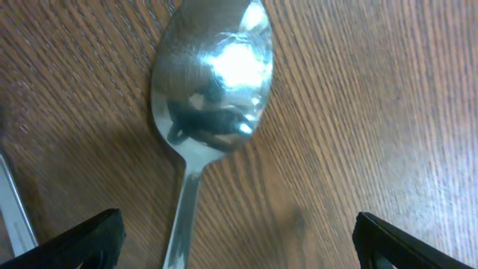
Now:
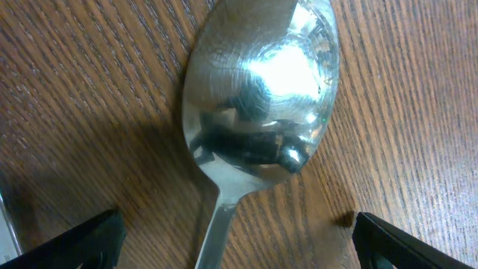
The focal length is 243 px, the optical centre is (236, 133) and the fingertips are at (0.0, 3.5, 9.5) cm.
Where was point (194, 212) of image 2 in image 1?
[170, 184]
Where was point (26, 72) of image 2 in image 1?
[25, 71]
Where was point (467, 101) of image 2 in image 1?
[384, 86]
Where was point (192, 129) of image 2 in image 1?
[162, 114]
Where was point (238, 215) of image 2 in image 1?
[207, 184]
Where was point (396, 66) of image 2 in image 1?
[325, 58]
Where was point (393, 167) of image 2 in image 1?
[332, 142]
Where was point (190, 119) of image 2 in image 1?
[160, 105]
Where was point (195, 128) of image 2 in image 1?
[164, 112]
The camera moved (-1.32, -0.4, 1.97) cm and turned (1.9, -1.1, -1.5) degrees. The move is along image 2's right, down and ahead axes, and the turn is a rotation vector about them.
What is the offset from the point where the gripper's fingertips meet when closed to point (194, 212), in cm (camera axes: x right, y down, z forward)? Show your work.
In image 1: (170, 184)
Lens distortion: small
Corrected for the turn = (170, 184) rotated by (-1.9, 1.1, 1.5) degrees = (173, 190)
Shift in y = 190 - 212 = -22 px
Pixels from centre = 190 - 133 = 57 px
Depth = (focal length · move down - pixels from centre · move ahead) / shift = (243 · (-0.4) - 57 · 1.97) / (-22) = (-97.2 - 112.29) / (-22) = -209.49 / (-22) = 9.5 cm
Right of the camera = (x - centre x) · depth / focal length = (194 - 236) · 9.5 / 243 = -1.6 cm
Down from the camera = (y - centre y) · depth / focal length = (212 - 133) · 9.5 / 243 = 3.1 cm
Offset = (right, down, depth) - fingertips = (-1.6, 3.1, 9.5) - (0.0, 3.5, 9.5) = (-1.6, -0.4, 0.0) cm
Between the fingers? yes
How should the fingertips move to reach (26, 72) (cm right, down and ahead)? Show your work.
In image 1: (25, 71)
Lens distortion: small
Corrected for the turn = (25, 71) rotated by (-1.9, 1.1, 1.5) degrees = (36, 75)
Shift in x = 36 - 26 = 10 px
Pixels from centre = 36 - 236 = -200 px
Depth = (focal length · move right - pixels from centre · move ahead) / shift = (243 · (-1.32) - (-200) · 1.97) / 10 = (-320.76 - (-394)) / 10 = 73.24 / 10 = 7.3 cm
Right of the camera = (x - centre x) · depth / focal length = (26 - 236) · 7.3 / 243 = -6.3 cm
Down from the camera = (y - centre y) · depth / focal length = (72 - 133) · 7.3 / 243 = -1.8 cm
Offset = (right, down, depth) - fingertips = (-6.3, -1.8, 7.3) - (0.0, 3.5, 9.5) = (-6.3, -5.3, -2.2) cm
Between the fingers? no
